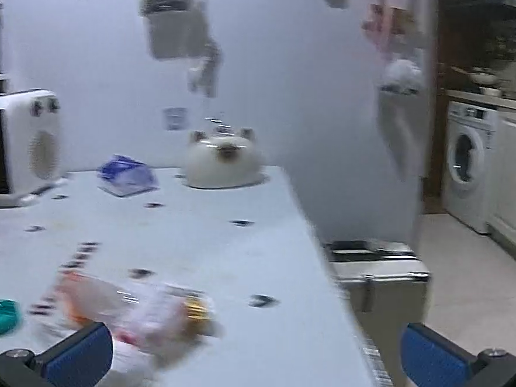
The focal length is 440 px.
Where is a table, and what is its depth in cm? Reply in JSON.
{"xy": [246, 243], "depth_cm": 64.4}
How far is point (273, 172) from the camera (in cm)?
103.8
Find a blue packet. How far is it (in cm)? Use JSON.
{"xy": [126, 176], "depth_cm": 86.5}
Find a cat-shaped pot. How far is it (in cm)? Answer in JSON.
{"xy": [222, 164], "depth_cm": 89.4}
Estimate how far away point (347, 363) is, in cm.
37.4
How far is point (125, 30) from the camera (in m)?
0.980
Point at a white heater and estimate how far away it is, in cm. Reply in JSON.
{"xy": [24, 144], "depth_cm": 80.3}
